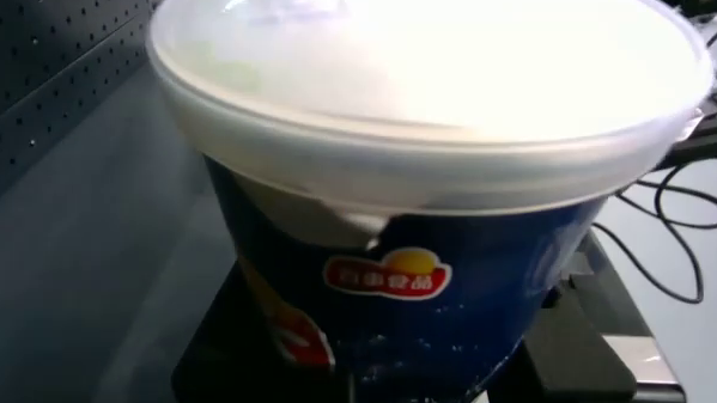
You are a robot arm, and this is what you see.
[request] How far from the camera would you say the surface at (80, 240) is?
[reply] Roughly 29.2 cm.
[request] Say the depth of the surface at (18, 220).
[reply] 30.2 cm, roughly.
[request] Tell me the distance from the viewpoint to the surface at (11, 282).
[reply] About 25.9 cm.
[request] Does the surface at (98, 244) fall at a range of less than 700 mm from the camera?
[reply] Yes.
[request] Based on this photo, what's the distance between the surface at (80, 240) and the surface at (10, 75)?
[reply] It comes to 15.2 cm.
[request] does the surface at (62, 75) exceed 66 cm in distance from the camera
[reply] No.
